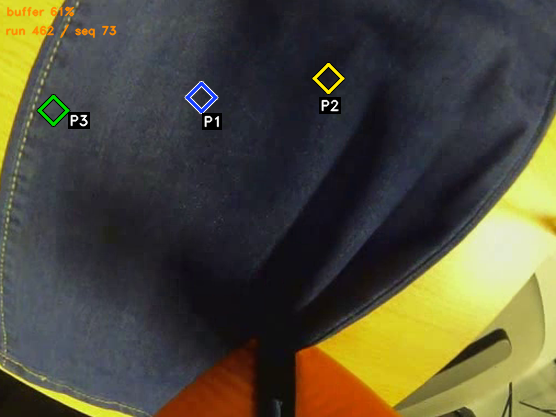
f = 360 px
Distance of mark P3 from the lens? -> From the look of it, mark P3 is 3.9 in from the camera.
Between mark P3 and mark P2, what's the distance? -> Taking depth into account, mark P3 and mark P2 are 3.7 in apart.
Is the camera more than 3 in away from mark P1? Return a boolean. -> True
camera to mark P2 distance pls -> Mark P2 sits 3.8 in from the camera.
